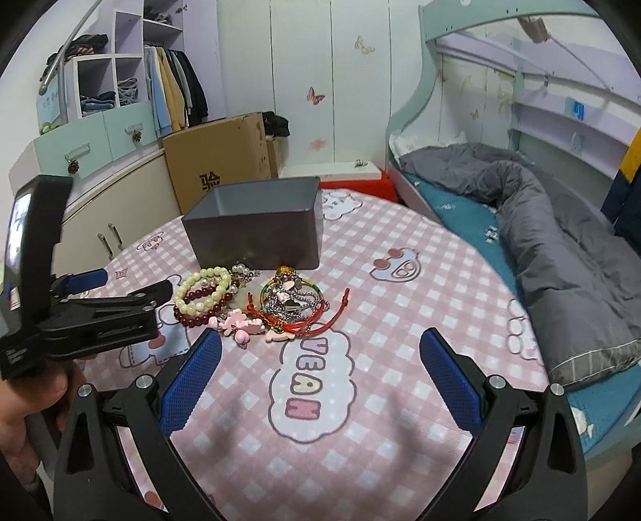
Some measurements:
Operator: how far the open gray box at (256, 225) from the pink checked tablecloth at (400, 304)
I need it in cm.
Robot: 15.4
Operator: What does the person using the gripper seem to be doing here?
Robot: They seem to be about to pick up bracelets from the table, perhaps to put them in the open box.
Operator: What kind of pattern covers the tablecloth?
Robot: It has a pink and white check with cartoon pictures and lettering on it.
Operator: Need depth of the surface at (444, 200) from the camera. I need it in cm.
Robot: 102.0
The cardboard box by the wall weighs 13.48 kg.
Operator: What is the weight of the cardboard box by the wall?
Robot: 13.48 kg
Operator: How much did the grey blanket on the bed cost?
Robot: I can't tell its price from the photo.
